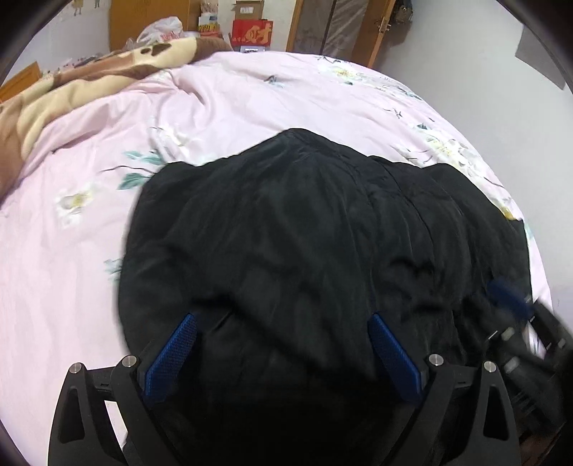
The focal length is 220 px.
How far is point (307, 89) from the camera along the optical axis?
1.350ft

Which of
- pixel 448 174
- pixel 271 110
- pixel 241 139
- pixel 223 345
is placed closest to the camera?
pixel 223 345

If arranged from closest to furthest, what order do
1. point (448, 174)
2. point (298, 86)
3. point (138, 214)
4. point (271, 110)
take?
point (138, 214) < point (448, 174) < point (271, 110) < point (298, 86)

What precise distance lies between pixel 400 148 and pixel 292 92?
10.19 inches

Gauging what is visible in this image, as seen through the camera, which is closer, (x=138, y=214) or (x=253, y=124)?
(x=138, y=214)

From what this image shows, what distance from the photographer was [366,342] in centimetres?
9.4

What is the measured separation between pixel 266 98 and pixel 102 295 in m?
0.405

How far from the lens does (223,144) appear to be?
276 millimetres

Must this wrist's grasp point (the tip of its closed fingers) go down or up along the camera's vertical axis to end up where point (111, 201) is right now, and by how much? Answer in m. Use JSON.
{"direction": "up", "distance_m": 0.091}

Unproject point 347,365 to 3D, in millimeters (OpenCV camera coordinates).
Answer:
(29, 53, 90)

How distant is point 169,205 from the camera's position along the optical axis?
0.444 ft

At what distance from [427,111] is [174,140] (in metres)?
0.694

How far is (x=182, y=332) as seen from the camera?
0.279 ft

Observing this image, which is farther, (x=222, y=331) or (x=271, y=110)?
(x=271, y=110)

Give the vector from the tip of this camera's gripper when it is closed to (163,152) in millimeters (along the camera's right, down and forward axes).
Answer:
(-161, -165, 113)

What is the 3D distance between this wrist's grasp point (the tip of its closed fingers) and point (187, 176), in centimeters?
11.5

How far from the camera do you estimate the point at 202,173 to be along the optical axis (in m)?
0.148

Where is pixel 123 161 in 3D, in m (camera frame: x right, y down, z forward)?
(-0.214, -0.118, 0.220)

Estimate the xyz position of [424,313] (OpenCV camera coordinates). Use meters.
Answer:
(0.085, 0.039, 0.111)

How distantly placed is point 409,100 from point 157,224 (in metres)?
0.773

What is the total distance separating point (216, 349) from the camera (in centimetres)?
9.7

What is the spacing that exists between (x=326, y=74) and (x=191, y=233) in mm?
792

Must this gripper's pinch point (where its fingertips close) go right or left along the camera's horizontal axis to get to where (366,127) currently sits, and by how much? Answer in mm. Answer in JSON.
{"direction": "right", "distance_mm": 154}

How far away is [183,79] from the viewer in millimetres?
373

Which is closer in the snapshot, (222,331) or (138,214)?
(222,331)

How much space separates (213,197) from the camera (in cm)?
13.2

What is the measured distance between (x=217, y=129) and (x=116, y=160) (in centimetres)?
16.1
